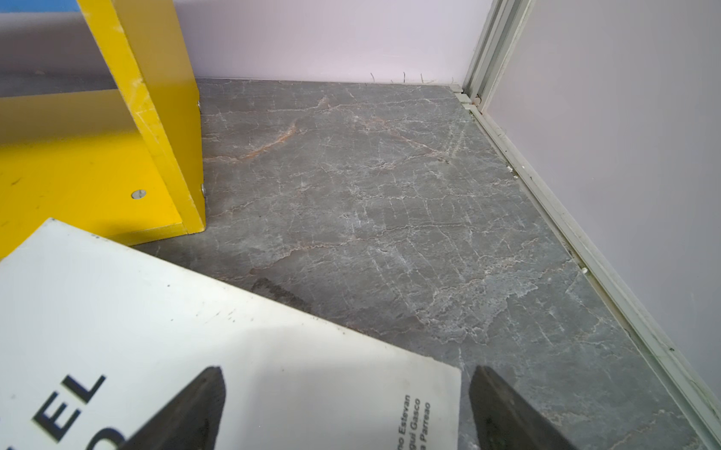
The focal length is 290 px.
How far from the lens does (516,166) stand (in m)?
0.314

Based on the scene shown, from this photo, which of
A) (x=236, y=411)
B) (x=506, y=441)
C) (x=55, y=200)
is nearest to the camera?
(x=506, y=441)

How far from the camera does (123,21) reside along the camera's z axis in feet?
0.379

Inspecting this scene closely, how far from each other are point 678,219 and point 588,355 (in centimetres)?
11.5

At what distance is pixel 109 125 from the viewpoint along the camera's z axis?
250mm

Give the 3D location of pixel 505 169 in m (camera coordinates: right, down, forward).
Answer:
(0.148, -0.053, 0.304)

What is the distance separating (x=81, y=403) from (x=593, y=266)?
32.1 centimetres

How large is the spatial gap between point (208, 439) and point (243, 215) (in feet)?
0.498

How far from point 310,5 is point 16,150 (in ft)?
1.048

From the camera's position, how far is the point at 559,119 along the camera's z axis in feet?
1.005

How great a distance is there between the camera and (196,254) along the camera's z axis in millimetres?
198

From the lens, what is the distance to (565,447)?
2.51 inches

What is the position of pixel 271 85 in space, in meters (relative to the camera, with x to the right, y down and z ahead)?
(-0.113, -0.164, 0.353)

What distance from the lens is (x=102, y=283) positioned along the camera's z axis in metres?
0.131

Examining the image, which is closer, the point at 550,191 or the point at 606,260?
the point at 606,260

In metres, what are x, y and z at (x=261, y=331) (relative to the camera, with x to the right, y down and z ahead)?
(-0.044, 0.044, 0.127)

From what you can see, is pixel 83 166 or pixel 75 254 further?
pixel 83 166

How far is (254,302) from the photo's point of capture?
134 millimetres

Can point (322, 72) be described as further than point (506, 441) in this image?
Yes

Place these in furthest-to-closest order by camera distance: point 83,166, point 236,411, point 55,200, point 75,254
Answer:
point 83,166
point 55,200
point 75,254
point 236,411

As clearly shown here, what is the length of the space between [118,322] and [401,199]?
20.5 centimetres

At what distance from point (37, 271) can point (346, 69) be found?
0.383m

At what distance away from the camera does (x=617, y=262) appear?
241mm
